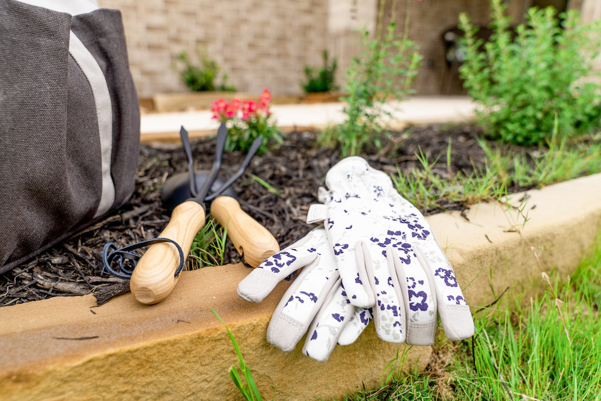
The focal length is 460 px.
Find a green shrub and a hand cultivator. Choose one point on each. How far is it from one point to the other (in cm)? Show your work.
Green shrub: pixel (374, 88), depth ≈ 85.7 cm
Hand cultivator: pixel (189, 223), depth ≈ 49.3 cm
Gap across the image ≈ 34.8 cm
Depth gap = 85.7 - 49.3 = 36.4 cm
Straight-line distance = √(gap across the image² + depth gap²) = √(34.8² + 36.4²) = 50.4 cm
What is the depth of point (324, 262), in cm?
46.8
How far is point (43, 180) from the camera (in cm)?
45.1
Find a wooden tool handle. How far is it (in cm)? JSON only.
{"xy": [166, 255], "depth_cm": 42.5}
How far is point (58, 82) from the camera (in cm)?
45.2
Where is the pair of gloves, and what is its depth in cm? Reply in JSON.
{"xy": [360, 272], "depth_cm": 43.9}
